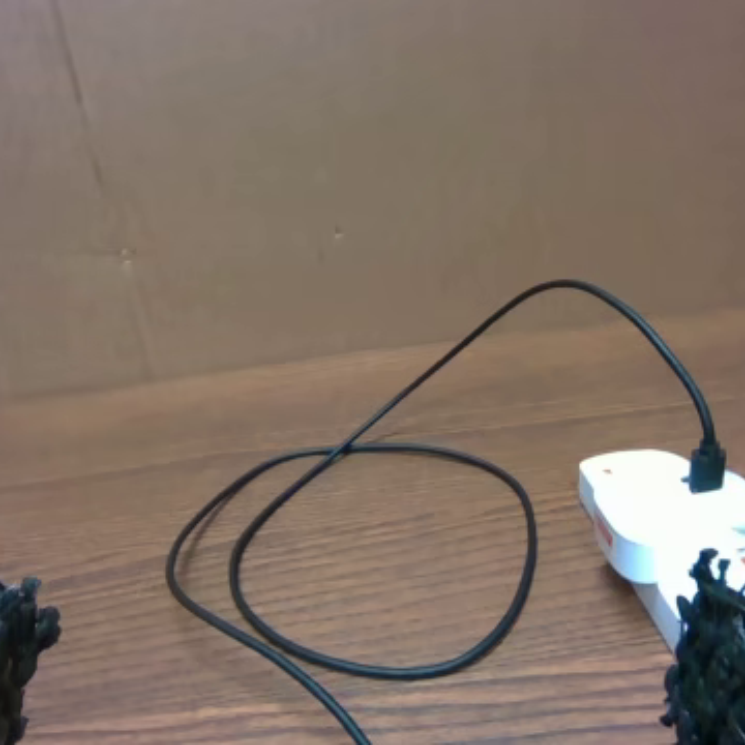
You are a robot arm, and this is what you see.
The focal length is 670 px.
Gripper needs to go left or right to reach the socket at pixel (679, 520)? Right for the socket at pixel (679, 520).
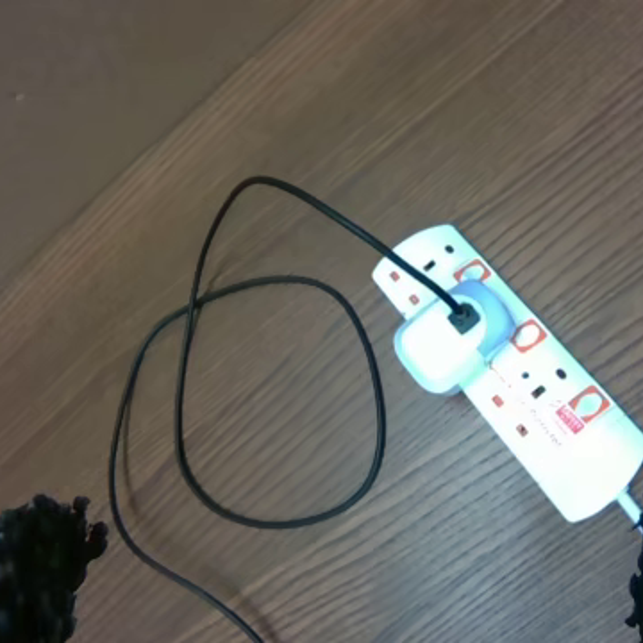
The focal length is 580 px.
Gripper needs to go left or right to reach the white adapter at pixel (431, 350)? Right for the white adapter at pixel (431, 350).
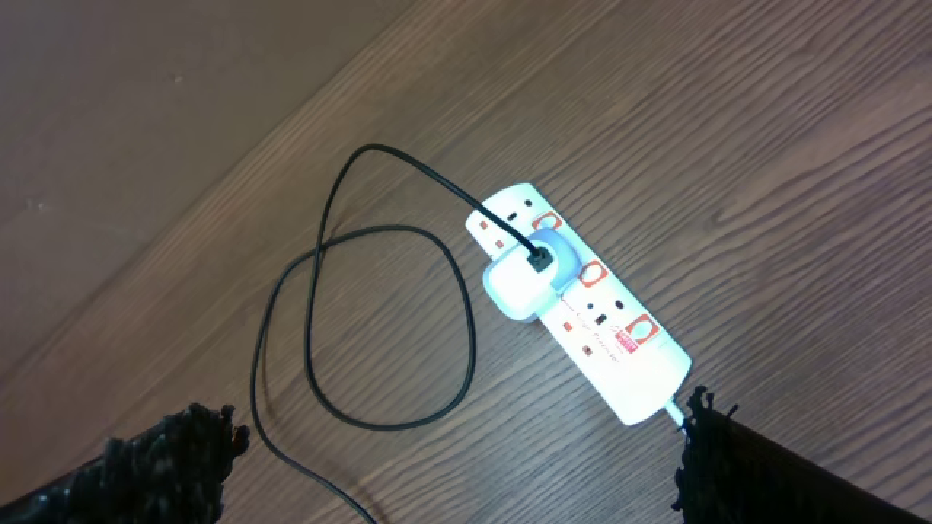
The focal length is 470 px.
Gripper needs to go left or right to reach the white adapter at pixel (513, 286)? Right for the white adapter at pixel (513, 286).
